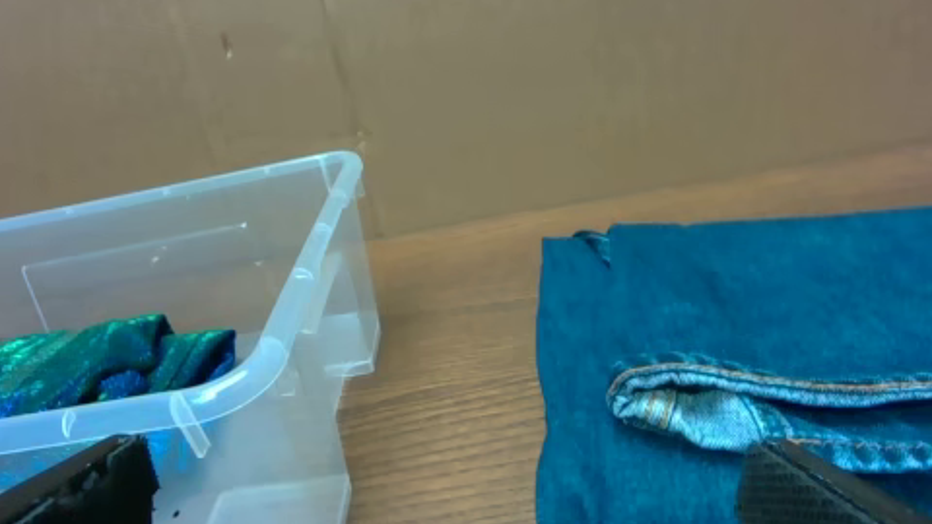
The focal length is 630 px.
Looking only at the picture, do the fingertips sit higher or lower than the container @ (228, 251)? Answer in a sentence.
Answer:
The fingertips are lower in the picture.
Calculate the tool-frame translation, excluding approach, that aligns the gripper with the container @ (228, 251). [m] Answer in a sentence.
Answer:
It's 0.167 m to the left and 0.131 m down.
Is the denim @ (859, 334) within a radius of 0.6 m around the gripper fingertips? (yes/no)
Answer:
Yes.
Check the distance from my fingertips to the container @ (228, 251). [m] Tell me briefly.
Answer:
Estimated at 0.418 m.
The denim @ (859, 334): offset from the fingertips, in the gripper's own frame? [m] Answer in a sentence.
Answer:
The fingertips will meet the denim @ (859, 334) after a gripper-frame move of 0.203 m to the right, 0.097 m down and 0.192 m forward.
